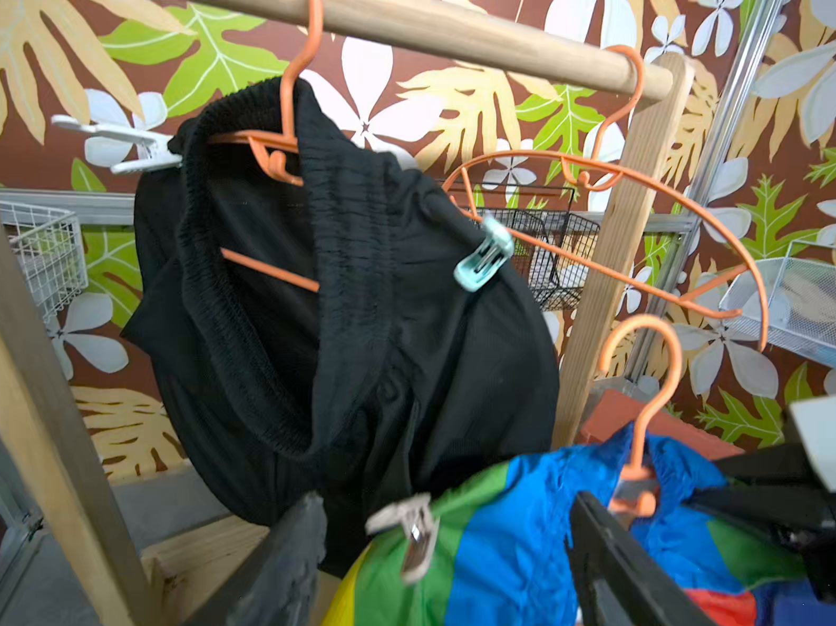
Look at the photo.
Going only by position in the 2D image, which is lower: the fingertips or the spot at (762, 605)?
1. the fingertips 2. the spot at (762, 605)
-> 2. the spot at (762, 605)
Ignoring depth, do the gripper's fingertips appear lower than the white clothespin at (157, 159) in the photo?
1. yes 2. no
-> 1. yes
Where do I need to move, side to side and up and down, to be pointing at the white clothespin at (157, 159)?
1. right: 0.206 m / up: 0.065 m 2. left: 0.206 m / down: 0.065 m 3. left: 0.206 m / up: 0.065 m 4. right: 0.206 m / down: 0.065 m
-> 3. left: 0.206 m / up: 0.065 m
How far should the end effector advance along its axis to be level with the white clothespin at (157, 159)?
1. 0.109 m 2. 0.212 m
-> 2. 0.212 m
